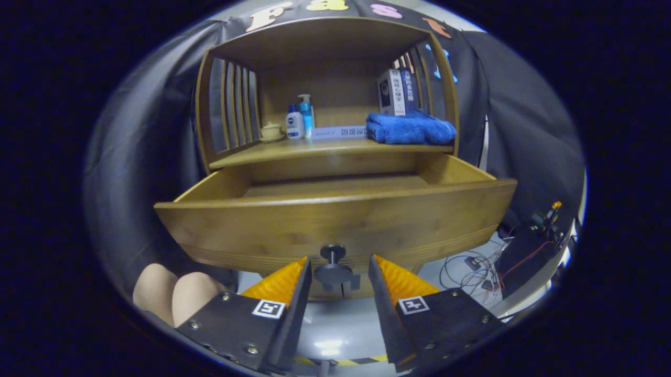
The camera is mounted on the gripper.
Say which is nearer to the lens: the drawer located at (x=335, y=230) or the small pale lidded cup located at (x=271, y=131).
The drawer.
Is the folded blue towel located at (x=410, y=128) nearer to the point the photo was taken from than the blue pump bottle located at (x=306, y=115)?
Yes.
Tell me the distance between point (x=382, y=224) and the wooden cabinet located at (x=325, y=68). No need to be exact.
~664mm.
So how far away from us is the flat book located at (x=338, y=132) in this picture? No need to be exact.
~444mm.
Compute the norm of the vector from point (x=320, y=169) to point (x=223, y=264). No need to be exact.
~358mm.
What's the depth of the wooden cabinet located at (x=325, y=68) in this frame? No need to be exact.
~469mm.
